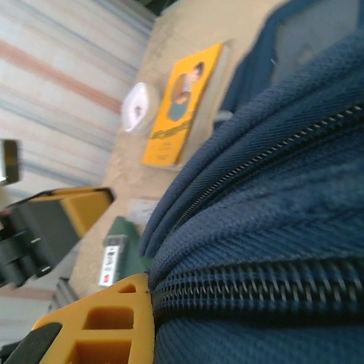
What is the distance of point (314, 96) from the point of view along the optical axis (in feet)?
0.23

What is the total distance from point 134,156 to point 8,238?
1.325ft

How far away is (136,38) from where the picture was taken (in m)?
0.79

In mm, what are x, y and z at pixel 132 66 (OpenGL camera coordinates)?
(-134, 312, -794)

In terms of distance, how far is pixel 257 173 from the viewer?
0.08m

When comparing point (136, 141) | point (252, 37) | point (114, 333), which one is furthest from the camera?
point (136, 141)

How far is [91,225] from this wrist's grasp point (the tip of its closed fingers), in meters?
0.17

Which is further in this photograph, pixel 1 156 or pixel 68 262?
pixel 68 262

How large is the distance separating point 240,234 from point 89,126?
74.3 cm

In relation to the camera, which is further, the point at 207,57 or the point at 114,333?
the point at 207,57

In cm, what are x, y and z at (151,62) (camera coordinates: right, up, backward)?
(-7.5, 28.8, -71.3)

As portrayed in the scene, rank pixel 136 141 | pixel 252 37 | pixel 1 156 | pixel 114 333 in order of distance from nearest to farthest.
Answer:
pixel 114 333
pixel 1 156
pixel 252 37
pixel 136 141

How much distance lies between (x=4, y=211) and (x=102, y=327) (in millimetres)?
225

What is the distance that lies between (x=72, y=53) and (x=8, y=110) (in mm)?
204

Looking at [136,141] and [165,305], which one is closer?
[165,305]

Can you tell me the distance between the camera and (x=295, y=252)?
0.186 feet

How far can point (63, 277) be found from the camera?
0.75 meters

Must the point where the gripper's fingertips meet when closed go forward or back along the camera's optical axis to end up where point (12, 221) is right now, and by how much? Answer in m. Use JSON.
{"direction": "forward", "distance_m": 0.150}

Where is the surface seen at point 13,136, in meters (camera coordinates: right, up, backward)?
(-0.382, 0.102, -0.648)

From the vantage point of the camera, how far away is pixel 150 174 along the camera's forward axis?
55.2 cm

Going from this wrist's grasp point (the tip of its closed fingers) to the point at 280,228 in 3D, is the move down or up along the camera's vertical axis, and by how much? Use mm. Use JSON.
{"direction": "up", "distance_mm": 24}

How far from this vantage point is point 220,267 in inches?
2.51

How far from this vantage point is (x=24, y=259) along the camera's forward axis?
0.24 metres

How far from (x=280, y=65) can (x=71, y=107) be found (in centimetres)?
55.7

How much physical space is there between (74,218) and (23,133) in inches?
20.59

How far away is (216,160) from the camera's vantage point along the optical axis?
0.08 metres

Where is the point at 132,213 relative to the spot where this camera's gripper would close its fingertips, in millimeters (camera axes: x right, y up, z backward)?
(-85, -24, -443)
